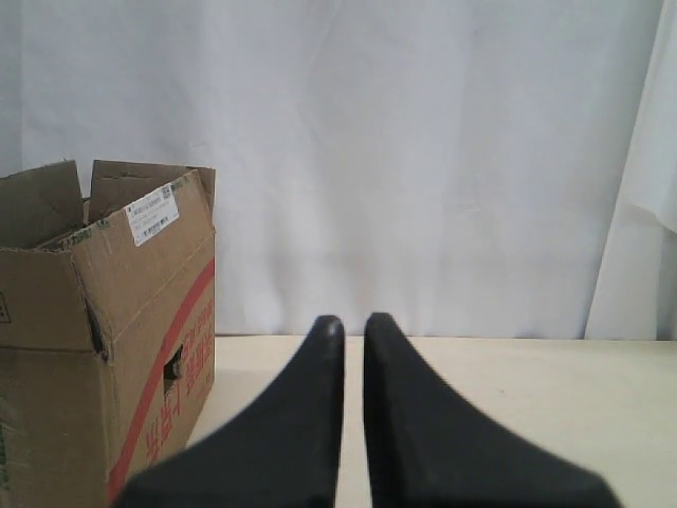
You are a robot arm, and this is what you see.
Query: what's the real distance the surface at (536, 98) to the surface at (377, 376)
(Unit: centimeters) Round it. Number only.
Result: 61
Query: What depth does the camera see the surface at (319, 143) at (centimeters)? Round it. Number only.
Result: 63
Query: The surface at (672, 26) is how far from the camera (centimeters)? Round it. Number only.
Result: 59
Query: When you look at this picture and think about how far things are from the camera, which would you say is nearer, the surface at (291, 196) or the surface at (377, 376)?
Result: surface at (377, 376)
